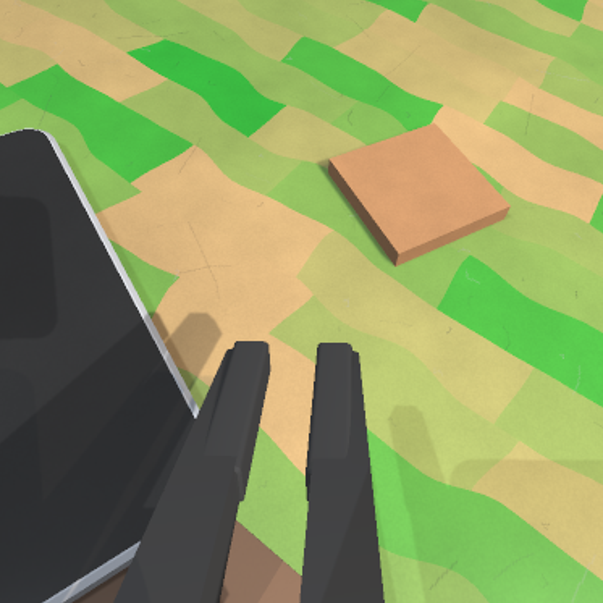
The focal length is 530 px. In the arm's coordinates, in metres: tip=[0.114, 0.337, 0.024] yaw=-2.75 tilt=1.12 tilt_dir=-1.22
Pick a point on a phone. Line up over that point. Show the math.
Phone: at (15, 401)
Going straight down, the gripper lands at: (293, 442)
Gap right in the image ≈ -0.075 m
Gap up in the image ≈ 0.005 m
Image right, in the arm's axes = (cos(yaw), sin(yaw)) = (cos(-2.75), sin(-2.75)) = (-0.924, -0.382)
Image up, in the arm's axes = (-sin(yaw), cos(yaw)) = (0.382, -0.924)
Move = gap right × image right + gap up × image up = -0.075 × (-0.924, -0.382) + 0.005 × (0.382, -0.924) = (0.071, 0.024) m
Target = tip + move = (0.114, 0.337) + (0.071, 0.024) = (0.185, 0.361) m
Distance to move = √(0.071² + 0.024²) = 0.075 m
Lined up before the move (within 0.02 m)? 0.075 ≥ 0.02, so no
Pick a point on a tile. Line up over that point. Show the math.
Tile: at (416, 193)
Going straight down, the gripper lands at: (293, 442)
Gap right in the image ≈ 0.038 m
Gap up in the image ≈ 0.090 m
Image right, in the arm's axes = (cos(yaw), sin(yaw)) = (cos(-2.75), sin(-2.75)) = (-0.924, -0.382)
Image up, in the arm's axes = (-sin(yaw), cos(yaw)) = (0.382, -0.924)
Move = gap right × image right + gap up × image up = 0.038 × (-0.924, -0.382) + 0.090 × (0.382, -0.924) = (-0.001, -0.098) m
Target = tip + move = (0.114, 0.337) + (-0.001, -0.098) = (0.113, 0.239) m
Distance to move = √((-0.001)² + (-0.098)²) = 0.098 m
Lined up before the move (within 0.02 m)? 0.098 ≥ 0.02, so no
